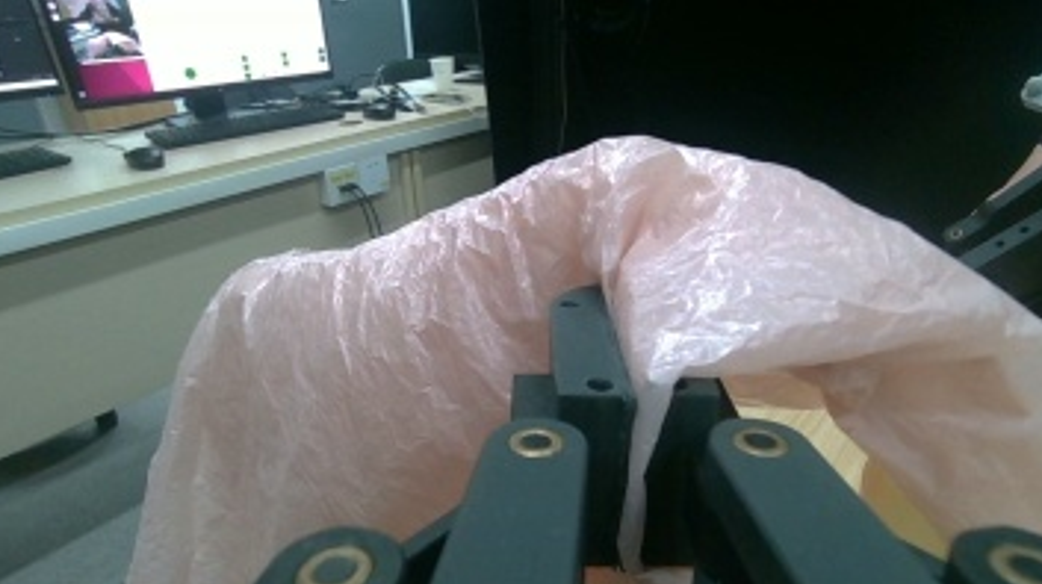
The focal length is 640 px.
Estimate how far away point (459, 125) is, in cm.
166.1
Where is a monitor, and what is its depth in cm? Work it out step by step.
Location: (187, 25)
Edge pixels: (51, 33), (326, 33)
Apparent span = 326 − 51 = 275 px
True span ≈ 60.4 cm
Distance = focal length × true span / apparent span = 640 × 60.4 / 275 = 140.6 cm
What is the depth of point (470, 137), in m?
1.723
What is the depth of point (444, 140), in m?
1.658
